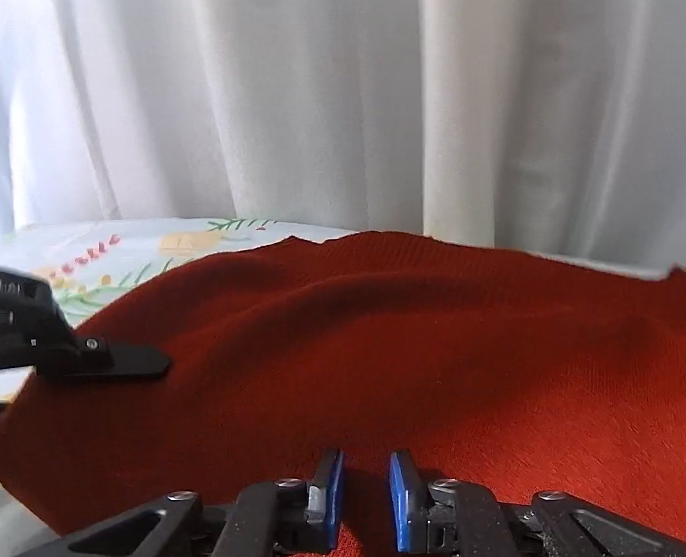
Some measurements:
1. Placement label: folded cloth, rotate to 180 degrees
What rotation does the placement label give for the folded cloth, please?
The label gives a rotation of 180 degrees.
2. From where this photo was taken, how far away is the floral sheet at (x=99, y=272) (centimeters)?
40.8
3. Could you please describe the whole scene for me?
A large piece of red knit fabric is spread over a light surface printed with leaves and other colourful shapes. Pale curtains hang in folds behind it. Black gripper parts are visible at the bottom, and another black mechanical part reaches in from the left.
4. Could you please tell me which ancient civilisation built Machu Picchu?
The Inca civilisation
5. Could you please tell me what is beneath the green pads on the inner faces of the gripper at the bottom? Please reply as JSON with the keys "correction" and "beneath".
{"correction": "the pads are blue, not green", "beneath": "red knit fabric"}
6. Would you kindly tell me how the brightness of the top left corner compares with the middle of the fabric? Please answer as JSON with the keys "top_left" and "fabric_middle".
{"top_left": "brighter", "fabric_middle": "darker"}
